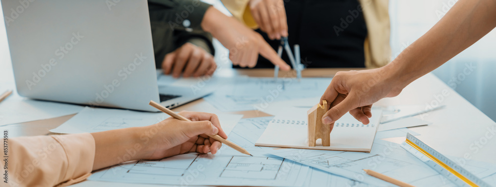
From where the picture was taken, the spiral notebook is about seventy-eight centimetres away.
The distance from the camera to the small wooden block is seventy-two centimetres.
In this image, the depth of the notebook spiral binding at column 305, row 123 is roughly eighty-four centimetres.
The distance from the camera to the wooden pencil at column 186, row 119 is seventy-two centimetres.
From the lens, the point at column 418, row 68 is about sixty-eight centimetres away.
